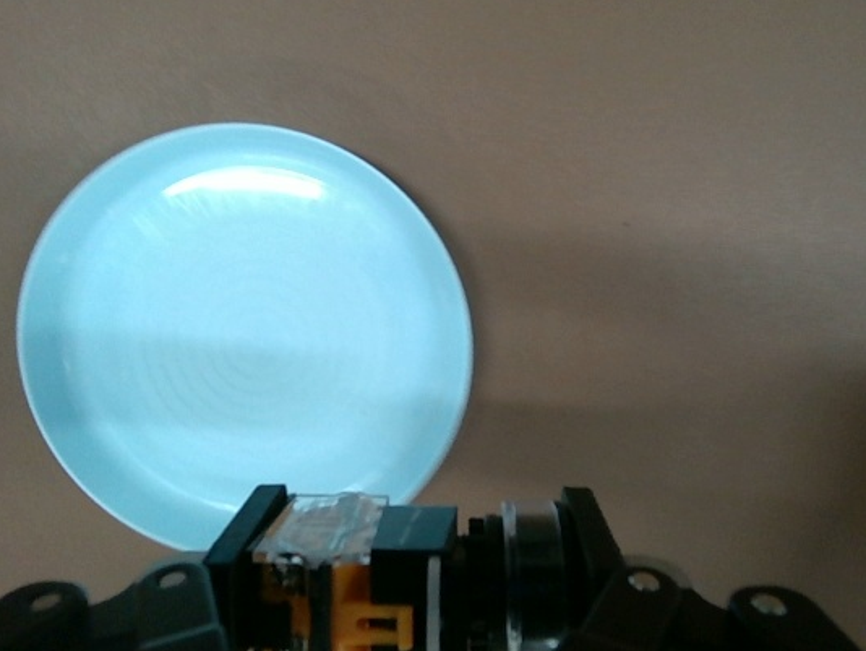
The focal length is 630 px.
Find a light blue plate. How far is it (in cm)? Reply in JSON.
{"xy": [242, 309], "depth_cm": 26.6}
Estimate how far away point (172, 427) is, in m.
0.272
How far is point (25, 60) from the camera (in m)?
0.254
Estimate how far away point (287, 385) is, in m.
0.272
